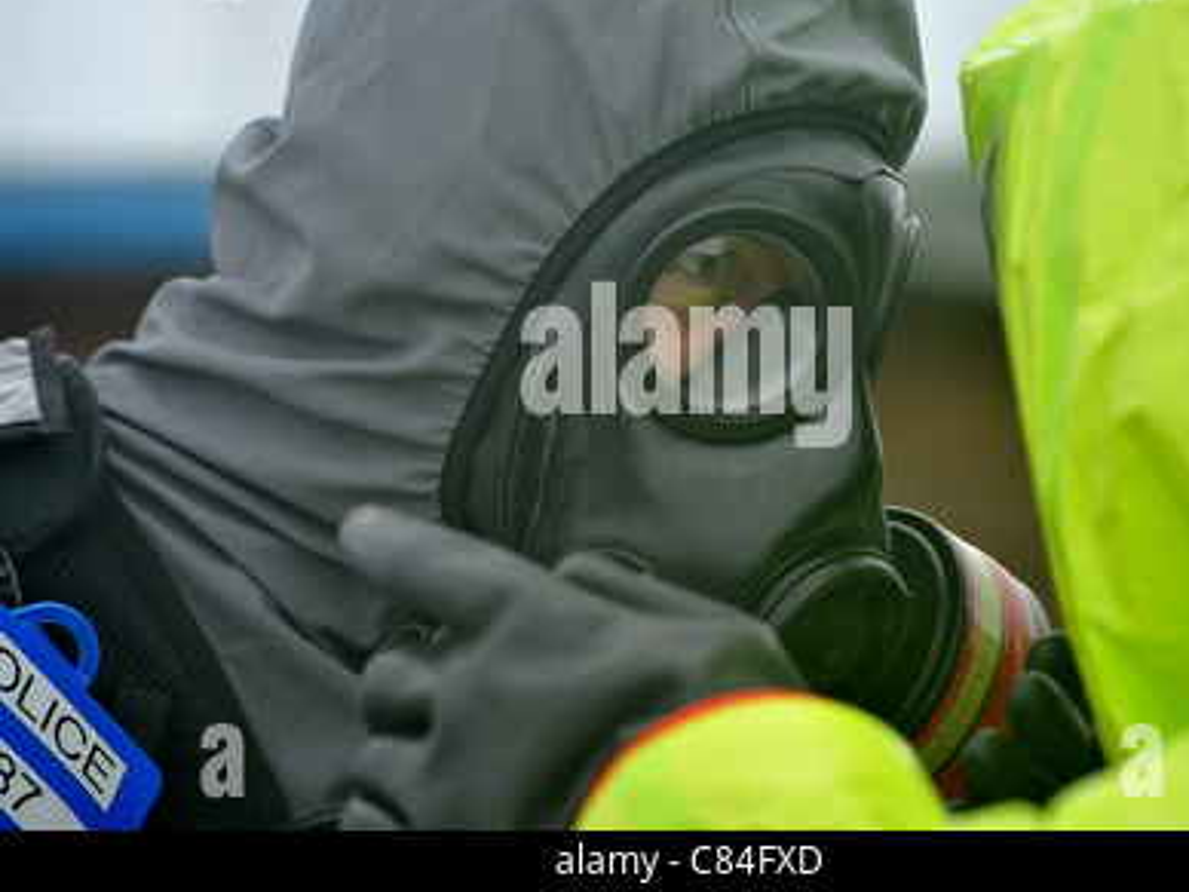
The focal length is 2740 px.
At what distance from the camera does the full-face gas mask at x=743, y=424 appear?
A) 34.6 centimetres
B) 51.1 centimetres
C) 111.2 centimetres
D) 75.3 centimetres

C

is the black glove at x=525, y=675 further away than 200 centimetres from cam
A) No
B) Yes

A

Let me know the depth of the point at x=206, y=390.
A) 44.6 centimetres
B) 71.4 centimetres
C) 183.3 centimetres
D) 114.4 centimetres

D

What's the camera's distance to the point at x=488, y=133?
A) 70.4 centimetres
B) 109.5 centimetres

B

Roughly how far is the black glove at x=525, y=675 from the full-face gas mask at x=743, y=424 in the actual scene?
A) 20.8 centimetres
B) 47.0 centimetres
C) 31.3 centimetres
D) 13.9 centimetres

C

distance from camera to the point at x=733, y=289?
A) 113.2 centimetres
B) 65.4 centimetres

A

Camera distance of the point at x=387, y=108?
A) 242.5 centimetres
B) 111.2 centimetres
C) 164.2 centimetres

B

